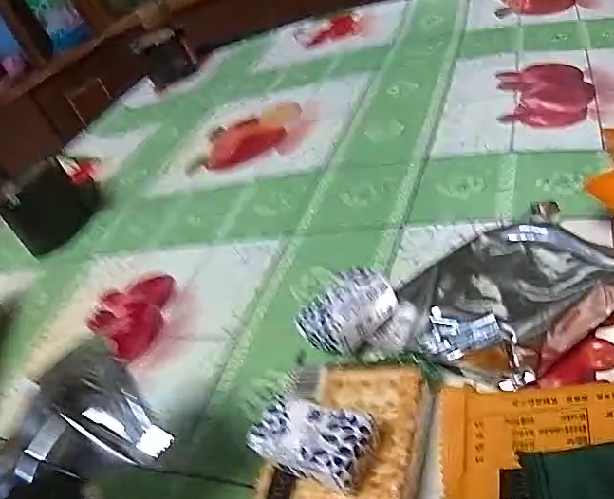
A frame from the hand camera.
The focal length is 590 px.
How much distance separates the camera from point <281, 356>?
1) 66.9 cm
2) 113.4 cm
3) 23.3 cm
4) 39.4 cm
3
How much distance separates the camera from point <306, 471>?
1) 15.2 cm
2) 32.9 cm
1
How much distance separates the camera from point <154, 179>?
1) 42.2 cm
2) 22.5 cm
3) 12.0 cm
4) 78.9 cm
1
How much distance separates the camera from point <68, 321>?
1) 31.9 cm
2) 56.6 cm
1
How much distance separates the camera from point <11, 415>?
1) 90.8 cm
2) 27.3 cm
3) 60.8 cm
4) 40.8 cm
2
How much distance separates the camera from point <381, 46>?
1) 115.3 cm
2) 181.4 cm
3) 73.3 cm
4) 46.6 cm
4
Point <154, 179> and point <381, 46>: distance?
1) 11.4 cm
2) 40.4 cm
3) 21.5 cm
3
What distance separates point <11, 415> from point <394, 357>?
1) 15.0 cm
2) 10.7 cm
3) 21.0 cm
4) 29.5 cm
3
